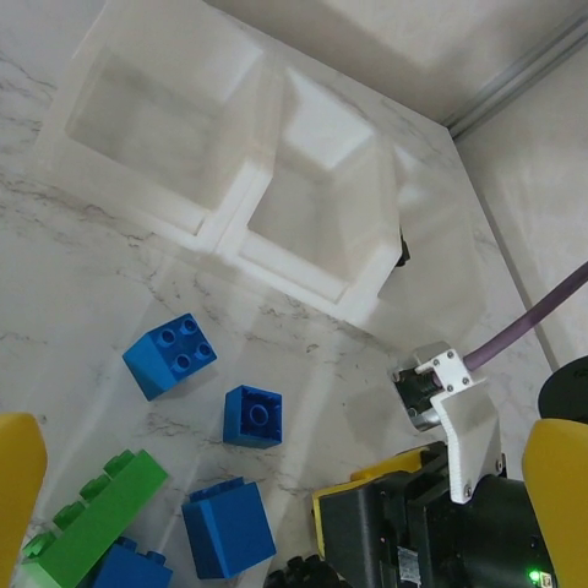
(1) If you want to line up with the green lego near [61, 557], is it a left or a right move?
Solution: left
(2) Would moving the gripper 120 mm in its pointing direction leave it still before the blue lego near [229, 538]? (Y/N)
Solution: N
(3) Do you know how far the fingertips are from the studded blue brick near [254, 410] in millimetres?
Solution: 212 mm
